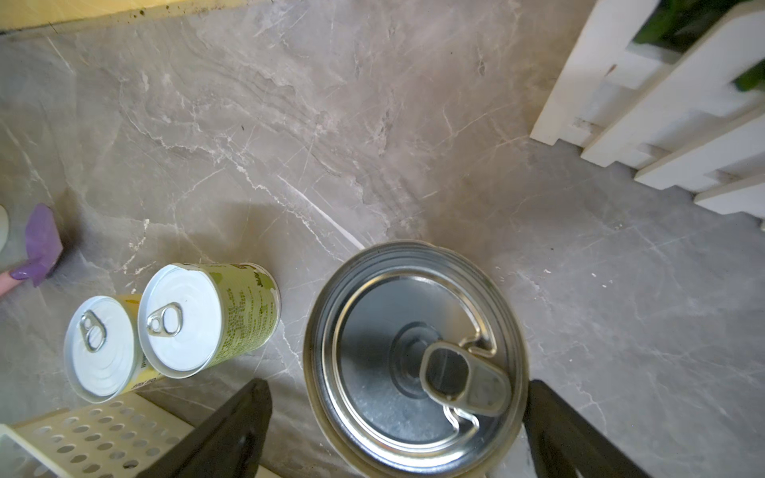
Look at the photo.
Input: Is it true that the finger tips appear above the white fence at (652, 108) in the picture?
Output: no
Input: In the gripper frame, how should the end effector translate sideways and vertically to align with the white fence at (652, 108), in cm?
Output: right 12; up 8
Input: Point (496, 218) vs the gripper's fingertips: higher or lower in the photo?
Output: higher
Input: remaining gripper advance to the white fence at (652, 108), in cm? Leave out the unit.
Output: 8
